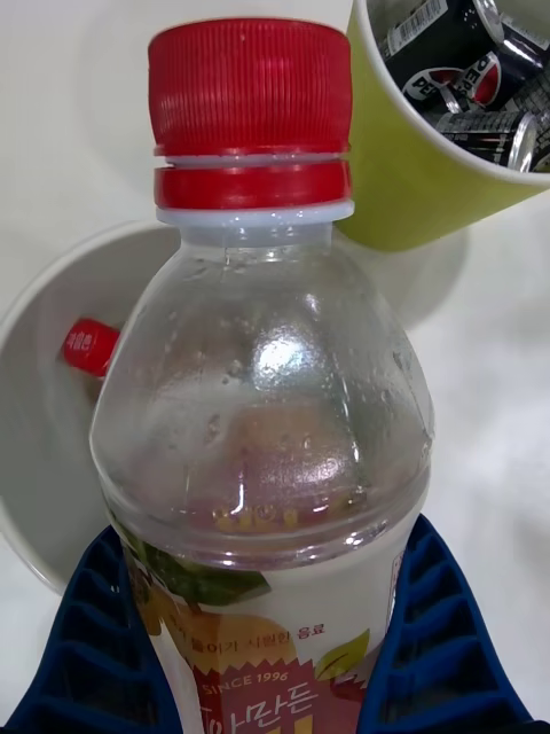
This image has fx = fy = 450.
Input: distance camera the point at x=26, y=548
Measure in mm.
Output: 209 millimeters
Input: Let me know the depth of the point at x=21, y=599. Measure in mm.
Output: 365 millimeters
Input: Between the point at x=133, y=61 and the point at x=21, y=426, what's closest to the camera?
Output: The point at x=21, y=426
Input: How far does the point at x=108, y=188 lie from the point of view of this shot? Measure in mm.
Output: 444 millimeters
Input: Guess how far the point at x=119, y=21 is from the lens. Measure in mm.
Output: 449 millimeters
